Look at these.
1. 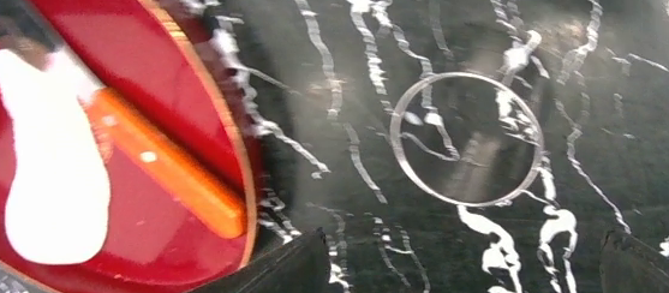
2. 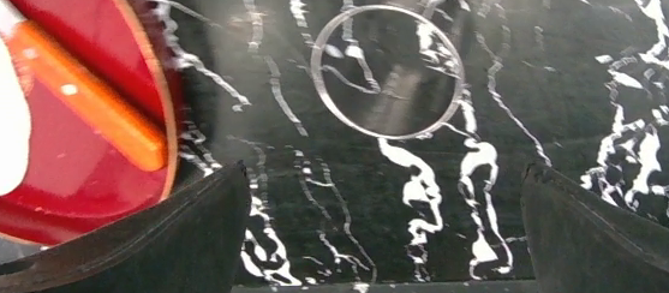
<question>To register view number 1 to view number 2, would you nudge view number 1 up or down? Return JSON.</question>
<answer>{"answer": "up"}</answer>
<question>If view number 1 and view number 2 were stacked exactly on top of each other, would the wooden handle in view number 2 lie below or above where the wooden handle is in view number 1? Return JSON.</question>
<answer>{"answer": "above"}</answer>
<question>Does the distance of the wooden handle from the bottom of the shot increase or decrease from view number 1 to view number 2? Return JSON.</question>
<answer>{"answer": "increase"}</answer>
